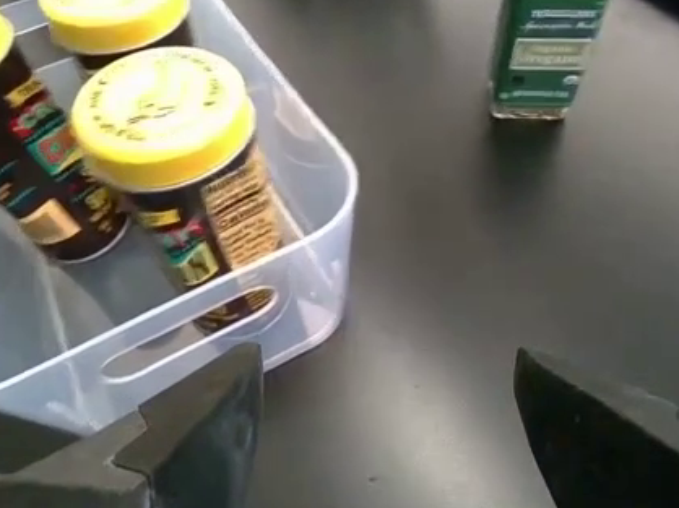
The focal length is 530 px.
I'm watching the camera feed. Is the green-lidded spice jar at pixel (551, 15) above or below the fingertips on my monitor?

The green-lidded spice jar at pixel (551, 15) appears above the fingertips in the camera image.

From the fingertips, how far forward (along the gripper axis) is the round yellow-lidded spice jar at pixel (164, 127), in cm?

I'd say 5.2 centimetres.

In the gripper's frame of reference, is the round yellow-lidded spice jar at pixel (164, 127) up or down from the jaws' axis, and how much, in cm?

You'd move 4.3 centimetres up.

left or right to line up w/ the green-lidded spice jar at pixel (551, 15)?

The answer is right.

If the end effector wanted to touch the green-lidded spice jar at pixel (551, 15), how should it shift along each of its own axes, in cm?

The gripper should go 8.6 centimetres right, 8.4 centimetres up and 17.6 centimetres forward.

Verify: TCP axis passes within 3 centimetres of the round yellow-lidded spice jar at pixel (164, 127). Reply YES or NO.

NO

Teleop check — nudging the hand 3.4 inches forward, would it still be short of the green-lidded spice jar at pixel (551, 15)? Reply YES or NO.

YES

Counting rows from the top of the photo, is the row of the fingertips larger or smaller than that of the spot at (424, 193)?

The row number is larger for the fingertips.

